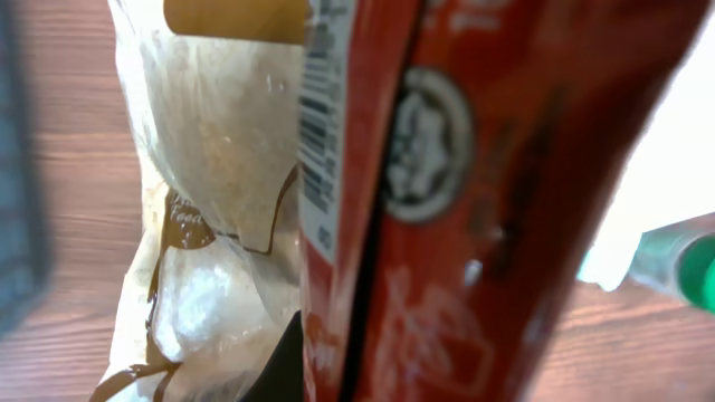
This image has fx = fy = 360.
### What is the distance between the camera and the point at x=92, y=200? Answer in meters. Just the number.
0.316

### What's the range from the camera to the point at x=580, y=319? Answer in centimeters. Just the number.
37.0

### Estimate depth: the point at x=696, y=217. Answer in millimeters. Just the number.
363

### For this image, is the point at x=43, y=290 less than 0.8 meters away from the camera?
Yep.

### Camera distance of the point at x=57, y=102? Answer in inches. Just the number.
11.9

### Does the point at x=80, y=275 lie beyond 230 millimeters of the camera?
Yep.

